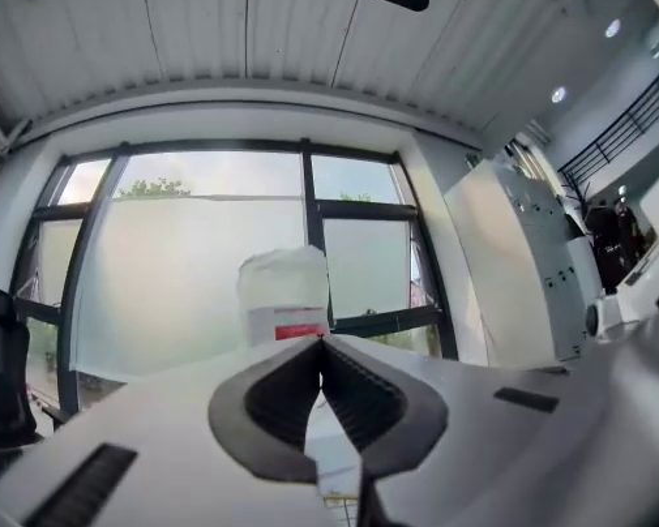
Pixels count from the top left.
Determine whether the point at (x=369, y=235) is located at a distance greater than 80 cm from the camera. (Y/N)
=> Y
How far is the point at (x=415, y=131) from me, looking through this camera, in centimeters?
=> Estimated at 145.0 cm.
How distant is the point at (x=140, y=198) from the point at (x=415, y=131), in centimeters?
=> The distance is about 230.3 cm.
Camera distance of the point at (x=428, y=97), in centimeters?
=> 133.0 cm or so.
